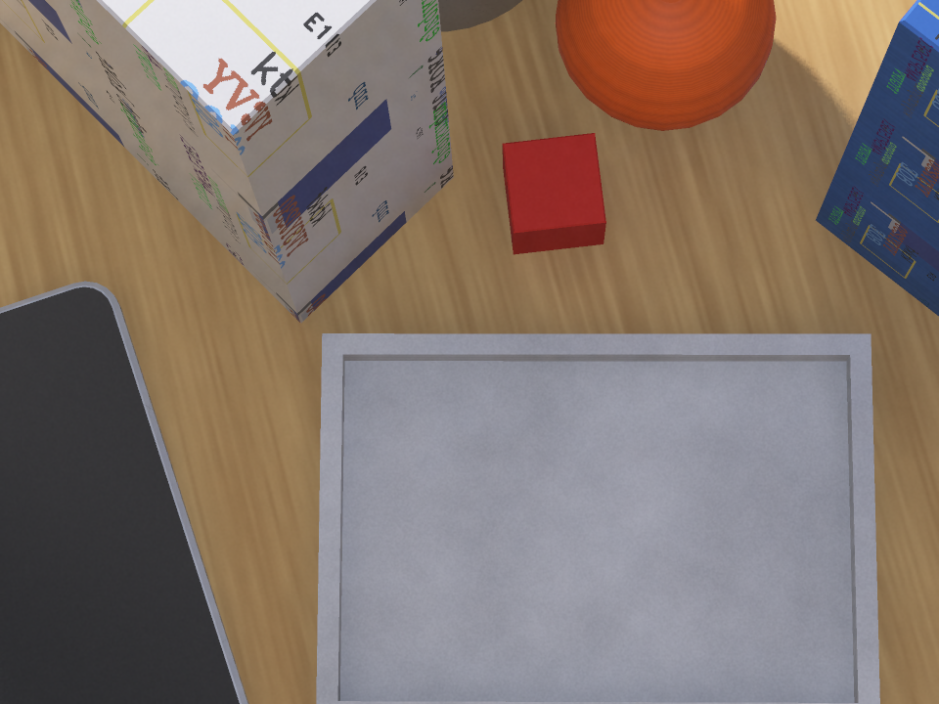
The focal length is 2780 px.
Range to the surface at [742, 588]?
29.8 inches
From the surface at [858, 613], how far is the cube at [554, 194]?
5.5 inches
Find the depth of the cube at [554, 194].
29.8 inches
depth of the surface at [825, 20]
31.2 inches
Please tell me the depth of the surface at [169, 240] as seen from the camera.
30.8 inches
The surface at [169, 240] and the surface at [742, 588]: distance?
7.4 inches
What is the Euclidean distance between the surface at [204, 699] and the surface at [803, 479]?
6.8 inches
